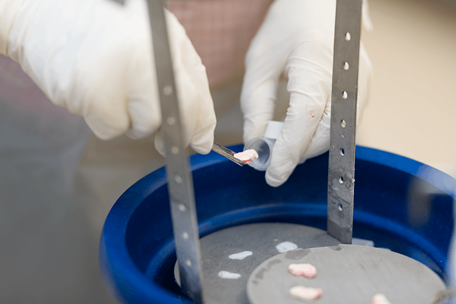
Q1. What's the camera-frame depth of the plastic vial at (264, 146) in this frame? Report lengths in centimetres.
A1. ~35.5 cm

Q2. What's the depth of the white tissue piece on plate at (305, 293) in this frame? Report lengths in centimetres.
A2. ~25.3 cm

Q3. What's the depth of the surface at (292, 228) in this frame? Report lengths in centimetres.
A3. ~33.3 cm

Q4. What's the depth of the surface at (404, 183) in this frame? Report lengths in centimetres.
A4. ~32.2 cm

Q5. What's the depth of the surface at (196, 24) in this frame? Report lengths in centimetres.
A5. ~39.4 cm

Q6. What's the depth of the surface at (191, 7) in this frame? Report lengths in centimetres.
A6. ~38.4 cm

